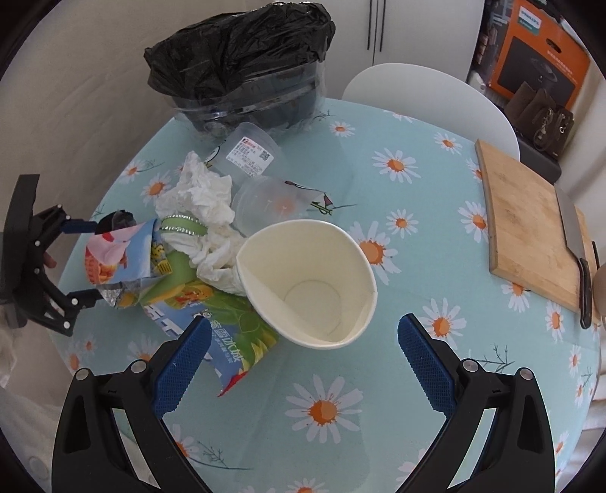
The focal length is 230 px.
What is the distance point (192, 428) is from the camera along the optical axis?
0.510 ft

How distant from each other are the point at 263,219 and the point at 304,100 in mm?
173

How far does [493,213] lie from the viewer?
0.217 meters

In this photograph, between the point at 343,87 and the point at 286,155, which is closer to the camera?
the point at 286,155

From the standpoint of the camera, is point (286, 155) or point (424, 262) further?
point (286, 155)

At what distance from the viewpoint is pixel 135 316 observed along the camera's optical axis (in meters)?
0.206

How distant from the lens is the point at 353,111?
1.097 feet

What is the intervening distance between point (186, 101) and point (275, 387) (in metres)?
0.309

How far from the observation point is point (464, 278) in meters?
0.202

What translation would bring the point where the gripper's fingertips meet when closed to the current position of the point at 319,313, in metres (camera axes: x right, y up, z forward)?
(0.014, -0.016, 0.069)

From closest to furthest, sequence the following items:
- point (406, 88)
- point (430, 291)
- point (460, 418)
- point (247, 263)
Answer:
point (460, 418)
point (247, 263)
point (430, 291)
point (406, 88)

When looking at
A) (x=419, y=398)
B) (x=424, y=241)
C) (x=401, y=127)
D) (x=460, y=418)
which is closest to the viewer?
(x=460, y=418)

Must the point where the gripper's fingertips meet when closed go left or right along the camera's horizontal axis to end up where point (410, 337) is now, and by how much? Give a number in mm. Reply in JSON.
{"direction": "right", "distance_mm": 50}

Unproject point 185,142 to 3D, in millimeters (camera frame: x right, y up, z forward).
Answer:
(-199, 186, 329)

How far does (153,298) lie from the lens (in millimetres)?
159

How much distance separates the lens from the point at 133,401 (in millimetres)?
46

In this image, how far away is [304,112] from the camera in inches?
10.62

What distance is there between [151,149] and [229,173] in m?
0.279

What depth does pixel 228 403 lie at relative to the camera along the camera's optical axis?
0.168 meters

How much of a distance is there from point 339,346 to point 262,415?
0.400 feet

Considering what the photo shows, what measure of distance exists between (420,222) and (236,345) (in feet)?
0.717

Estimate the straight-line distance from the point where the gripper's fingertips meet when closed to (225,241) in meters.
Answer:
0.094

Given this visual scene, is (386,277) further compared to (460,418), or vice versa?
(386,277)

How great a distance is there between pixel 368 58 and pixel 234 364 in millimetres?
1346

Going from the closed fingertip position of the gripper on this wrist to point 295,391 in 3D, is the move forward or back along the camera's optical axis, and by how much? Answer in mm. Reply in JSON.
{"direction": "forward", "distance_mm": 43}

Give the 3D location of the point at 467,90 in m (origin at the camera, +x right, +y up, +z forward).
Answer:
(0.331, 0.322, 0.289)

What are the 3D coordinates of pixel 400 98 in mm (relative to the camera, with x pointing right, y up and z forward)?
(195, 304, 357)
